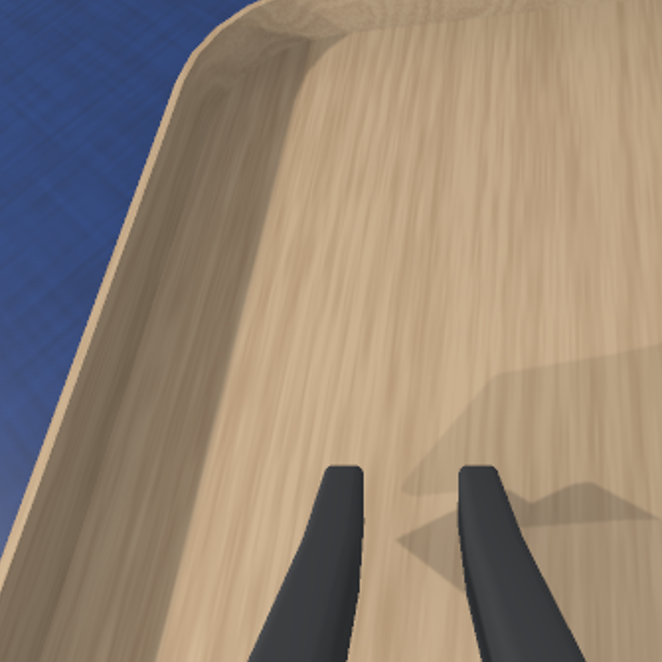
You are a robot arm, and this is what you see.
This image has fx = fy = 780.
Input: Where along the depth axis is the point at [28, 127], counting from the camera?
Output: 29.2 centimeters
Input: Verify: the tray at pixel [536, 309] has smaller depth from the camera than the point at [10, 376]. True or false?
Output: true
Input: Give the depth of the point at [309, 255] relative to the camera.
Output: 21.9 centimeters
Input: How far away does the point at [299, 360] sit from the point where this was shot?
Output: 20.3 centimeters
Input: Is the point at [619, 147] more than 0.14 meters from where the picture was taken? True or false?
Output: true
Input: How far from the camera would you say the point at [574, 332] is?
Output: 18.3 centimeters
